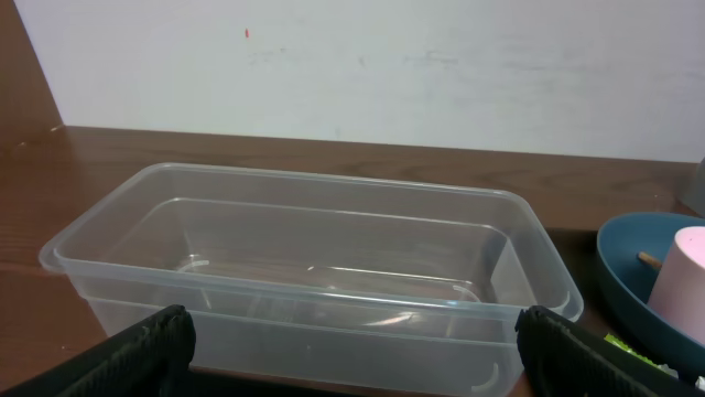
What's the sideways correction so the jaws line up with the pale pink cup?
9.2 in right or so.

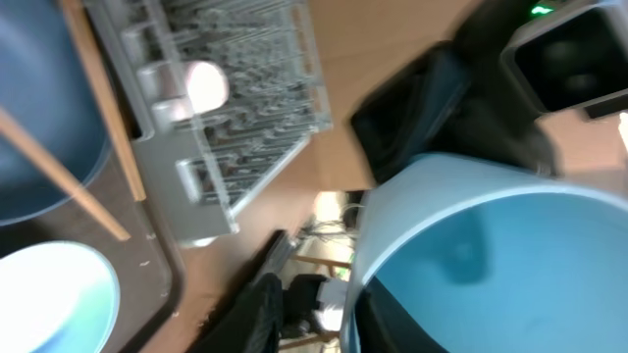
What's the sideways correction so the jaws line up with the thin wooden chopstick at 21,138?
9.3 in left or so.

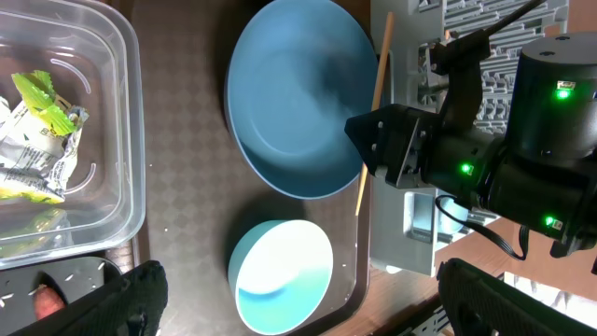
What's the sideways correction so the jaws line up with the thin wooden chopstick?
4.1 in right or so.

